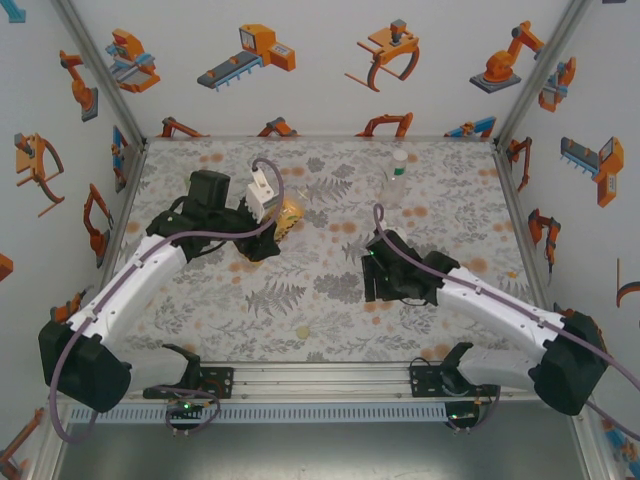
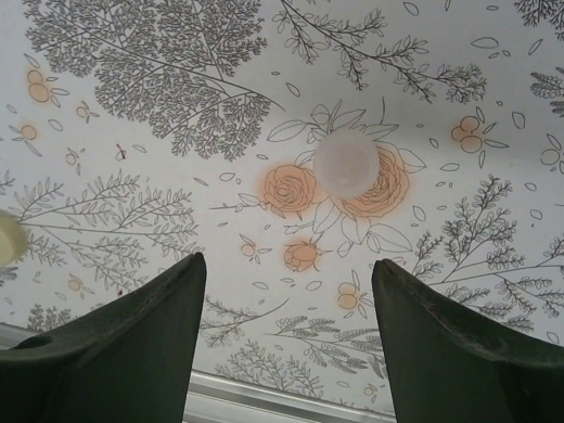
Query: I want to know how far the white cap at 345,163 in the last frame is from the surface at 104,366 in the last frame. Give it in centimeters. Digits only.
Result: 15.7
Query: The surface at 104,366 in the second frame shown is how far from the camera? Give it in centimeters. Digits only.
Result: 7.1
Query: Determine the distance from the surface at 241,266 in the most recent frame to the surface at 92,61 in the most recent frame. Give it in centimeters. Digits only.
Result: 13.3
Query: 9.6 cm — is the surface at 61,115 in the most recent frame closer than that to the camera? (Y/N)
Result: N
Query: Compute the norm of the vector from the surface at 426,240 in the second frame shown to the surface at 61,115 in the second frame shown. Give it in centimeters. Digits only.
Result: 20.5
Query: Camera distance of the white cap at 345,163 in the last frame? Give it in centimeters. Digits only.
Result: 20.7
